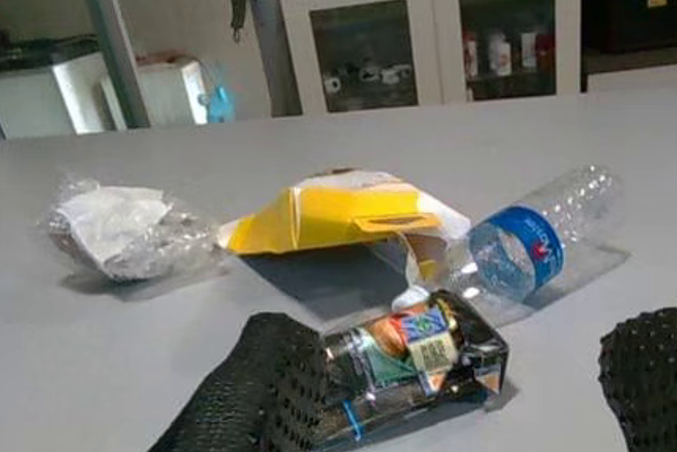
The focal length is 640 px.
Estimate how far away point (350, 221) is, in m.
0.326
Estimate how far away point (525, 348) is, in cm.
30.4
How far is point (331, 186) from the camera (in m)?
0.346
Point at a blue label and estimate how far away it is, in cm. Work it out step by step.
Pixel: (520, 221)
Endpoints: (508, 208), (556, 274)
Size in pixels = sqrt((556 - 508)^2 + (274 - 208)^2) = 82 px
Actual size ≈ 4.3 cm
Depth = focal length * actual size / size in pixels = 640 * 4.3 / 82 = 33.6 cm
